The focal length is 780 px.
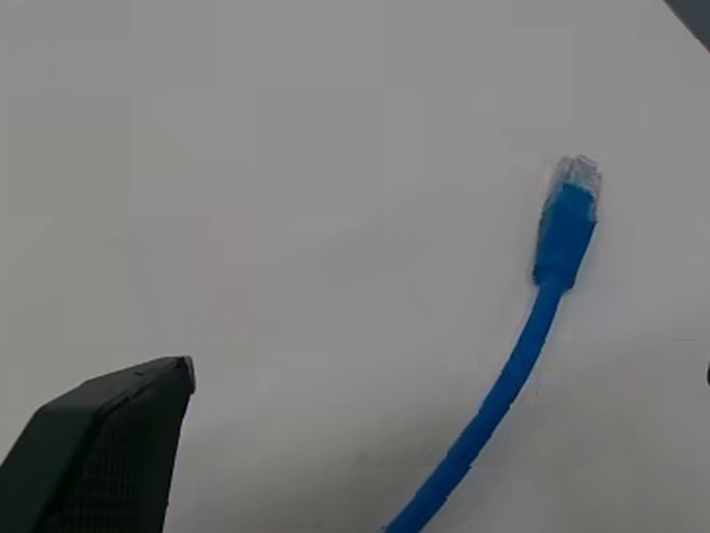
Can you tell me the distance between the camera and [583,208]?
0.194 metres

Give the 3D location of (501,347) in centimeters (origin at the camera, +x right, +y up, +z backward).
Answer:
(3.5, -1.9, -18.2)

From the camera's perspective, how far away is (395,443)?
0.162 m

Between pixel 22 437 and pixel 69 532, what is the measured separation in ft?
0.038

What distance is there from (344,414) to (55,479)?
0.337ft

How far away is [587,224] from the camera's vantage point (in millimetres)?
191

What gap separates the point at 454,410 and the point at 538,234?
63 millimetres

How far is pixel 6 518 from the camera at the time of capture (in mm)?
62

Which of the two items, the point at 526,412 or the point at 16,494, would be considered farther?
the point at 526,412

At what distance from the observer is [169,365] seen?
0.097 m

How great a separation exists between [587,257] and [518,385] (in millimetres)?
53

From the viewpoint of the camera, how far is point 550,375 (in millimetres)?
179

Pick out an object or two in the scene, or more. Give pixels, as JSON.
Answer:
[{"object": "blue cable", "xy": [501, 410]}]

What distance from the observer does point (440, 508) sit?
154 mm

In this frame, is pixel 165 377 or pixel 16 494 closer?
pixel 16 494

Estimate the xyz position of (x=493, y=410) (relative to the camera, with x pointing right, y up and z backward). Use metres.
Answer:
(0.030, -0.031, -0.166)

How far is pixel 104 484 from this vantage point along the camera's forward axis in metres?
0.072
